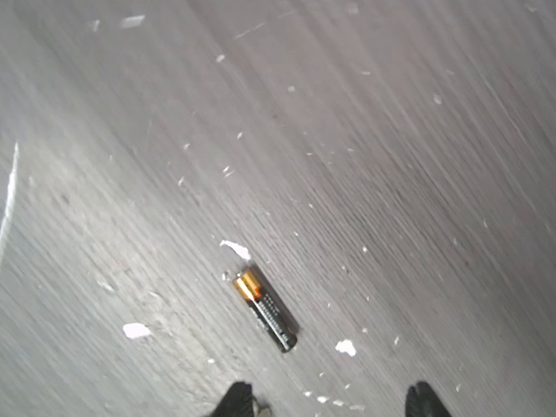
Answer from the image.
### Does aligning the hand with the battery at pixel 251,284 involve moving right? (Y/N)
N

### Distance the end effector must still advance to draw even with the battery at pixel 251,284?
about 8 cm

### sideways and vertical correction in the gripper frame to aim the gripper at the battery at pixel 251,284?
4 cm left and 3 cm down

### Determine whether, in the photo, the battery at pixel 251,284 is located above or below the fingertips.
above

